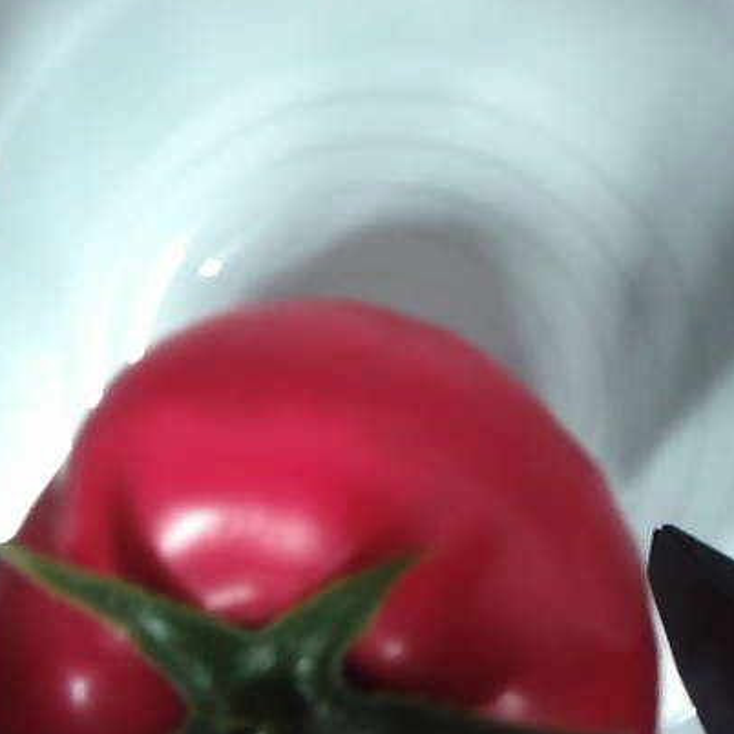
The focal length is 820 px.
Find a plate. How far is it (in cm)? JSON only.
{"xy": [614, 154], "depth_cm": 11.9}
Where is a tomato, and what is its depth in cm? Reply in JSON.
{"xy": [322, 468], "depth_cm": 7.4}
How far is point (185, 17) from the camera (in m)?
0.122
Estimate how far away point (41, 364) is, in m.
0.139
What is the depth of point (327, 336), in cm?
8.3
